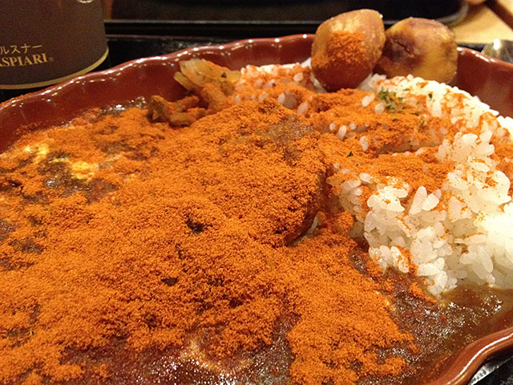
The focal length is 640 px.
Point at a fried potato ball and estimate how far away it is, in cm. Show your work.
Location: (347, 48)
Edge pixels: (321, 83), (374, 10)
Span in pixels = √((374 − 321)² + (83 − 10)²) = 90 px
Actual span ≈ 4.1 cm
Depth = focal length × actual span ÷ span in pixels = 640 × 4.1 ÷ 90 = 29.2 cm
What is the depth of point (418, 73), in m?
0.30
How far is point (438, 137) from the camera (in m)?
0.27
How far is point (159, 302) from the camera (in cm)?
20.8
